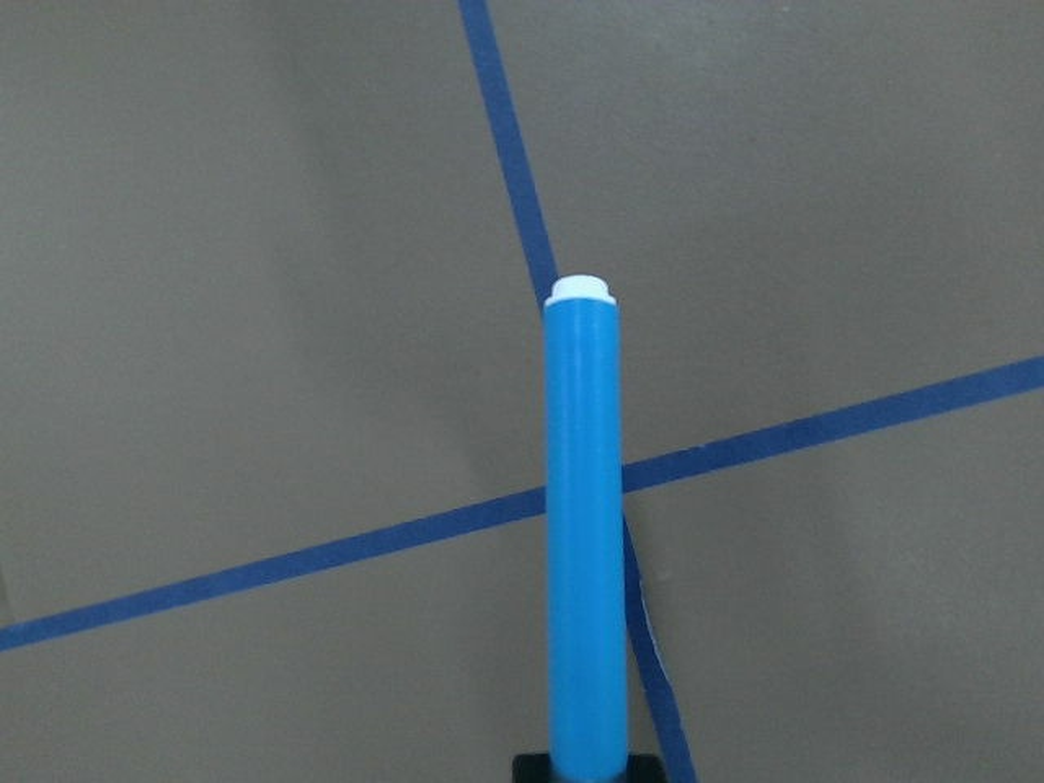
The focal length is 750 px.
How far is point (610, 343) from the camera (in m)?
0.15
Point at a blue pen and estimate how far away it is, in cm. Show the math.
Location: (581, 325)
Edge pixels: (548, 529), (620, 528)
Size in pixels = sqrt((620 - 548)**2 + (529 - 528)**2) = 72 px
Physical size ~ 1.4 cm
Depth = focal length * physical size / size in pixels = 750 * 1.4 / 72 = 14.6 cm
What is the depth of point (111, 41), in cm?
30.6
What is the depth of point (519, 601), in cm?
28.0
